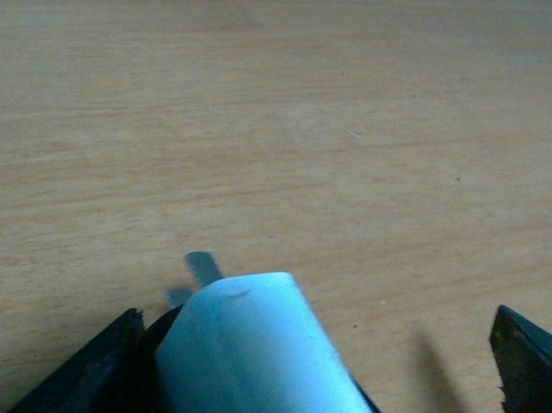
How far does the charger at column 267, row 407 sit to either side of the jaws in centimeters? A rough figure will do. Reply in plain English. Answer: I'd say 1 centimetre to the left.
